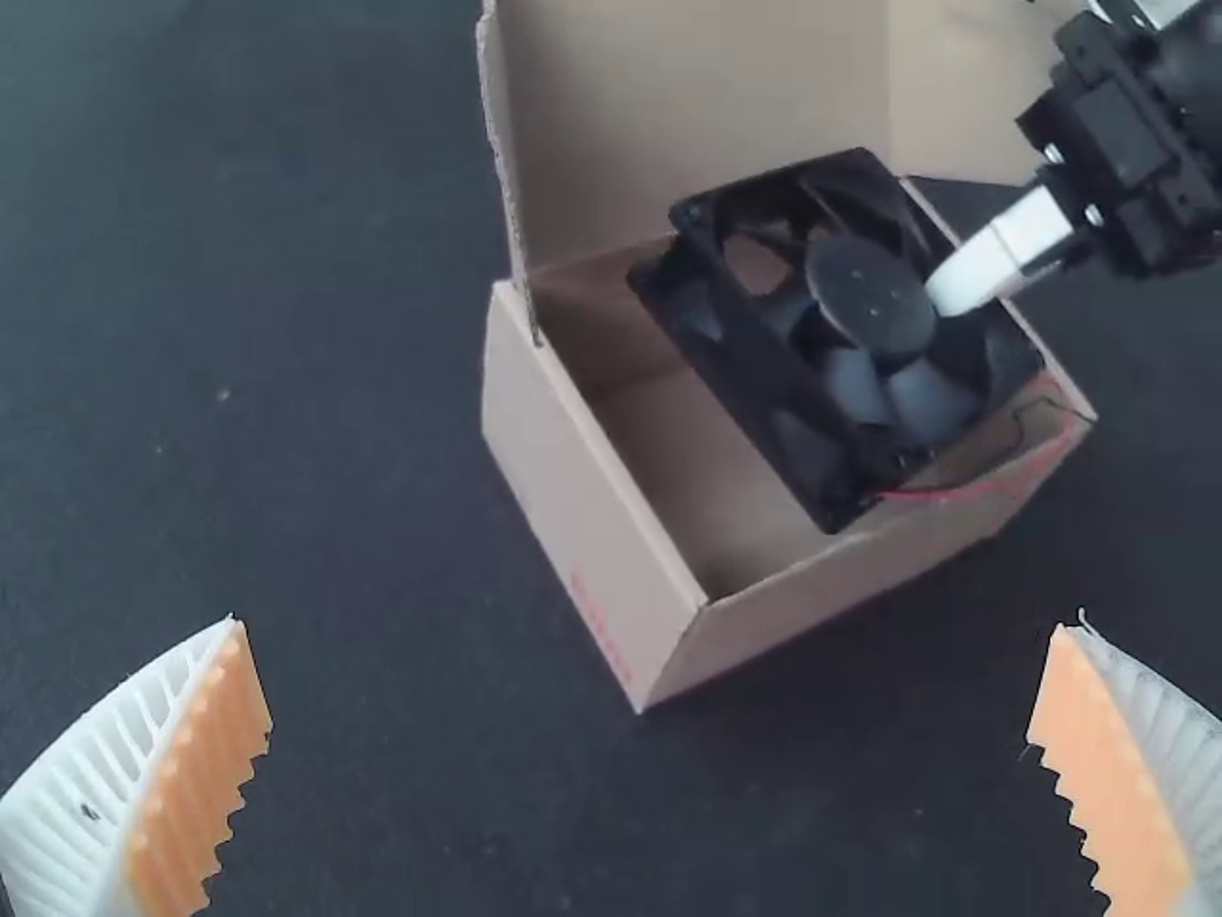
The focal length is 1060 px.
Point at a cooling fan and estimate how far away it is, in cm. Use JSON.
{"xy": [850, 335], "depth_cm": 27.2}
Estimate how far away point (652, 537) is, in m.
0.292
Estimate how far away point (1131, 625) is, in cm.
42.0
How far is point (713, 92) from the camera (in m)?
0.327
